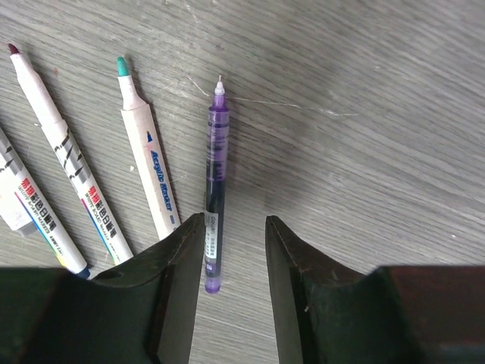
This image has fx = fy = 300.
- Is the white marker at x=14, y=171 less than 2 inches away from the gripper tips or not?
a: Yes
b: No
- b
- Do I correct left or right to get aligned with the purple cap at x=213, y=283?
a: left
b: right
- a
- what depth is the purple cap at x=213, y=283 at
a: 6.8 inches
b: 3.1 inches
- a
